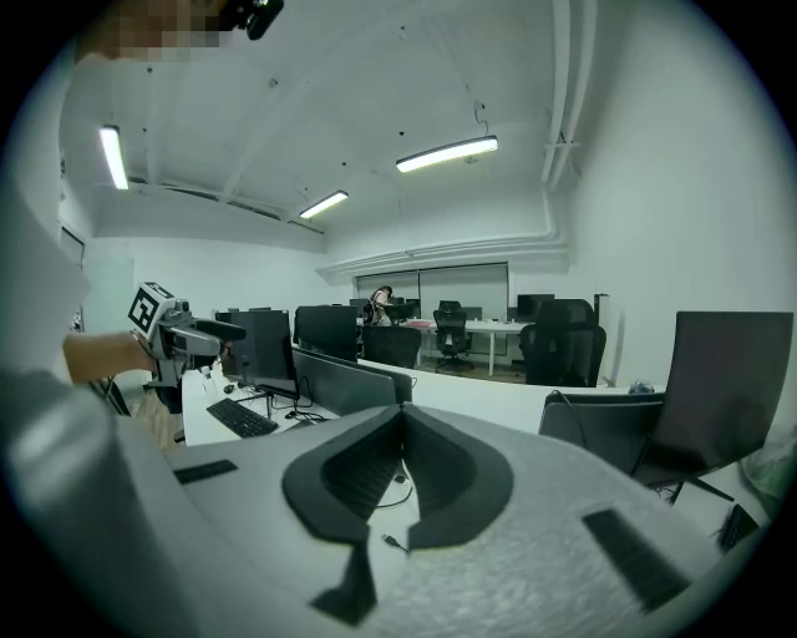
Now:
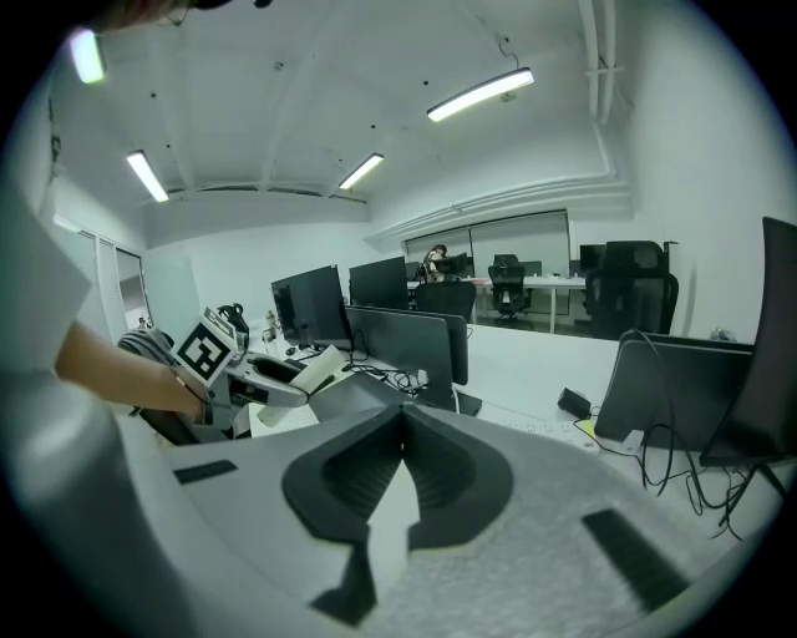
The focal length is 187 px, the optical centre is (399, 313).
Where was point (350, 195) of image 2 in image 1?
[309, 224]
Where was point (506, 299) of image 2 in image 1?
[448, 341]
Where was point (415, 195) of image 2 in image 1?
[372, 234]
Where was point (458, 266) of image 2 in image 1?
[406, 311]
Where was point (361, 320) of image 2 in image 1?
[307, 364]
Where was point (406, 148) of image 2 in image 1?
[370, 190]
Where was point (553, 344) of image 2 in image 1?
[490, 390]
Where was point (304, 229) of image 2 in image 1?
[256, 251]
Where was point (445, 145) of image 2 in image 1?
[406, 193]
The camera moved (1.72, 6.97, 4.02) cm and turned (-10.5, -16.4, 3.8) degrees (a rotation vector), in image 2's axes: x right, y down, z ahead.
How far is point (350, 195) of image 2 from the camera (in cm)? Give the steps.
Same point in image 1: (309, 224)
Lens distortion: too large to triangulate
Estimated depth ~ 462.2 cm
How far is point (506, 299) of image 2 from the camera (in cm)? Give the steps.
Same point in image 1: (448, 341)
Lens distortion: too large to triangulate
Estimated depth ~ 250.4 cm
